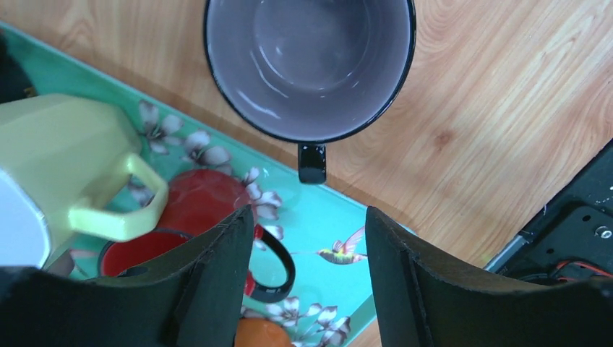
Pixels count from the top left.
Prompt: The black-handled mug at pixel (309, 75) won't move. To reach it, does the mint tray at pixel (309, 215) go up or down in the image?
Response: Up

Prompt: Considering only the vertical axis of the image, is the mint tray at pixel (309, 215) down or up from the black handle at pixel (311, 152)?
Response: Down

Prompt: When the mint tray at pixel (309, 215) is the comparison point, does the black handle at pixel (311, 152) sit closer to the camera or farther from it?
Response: Closer

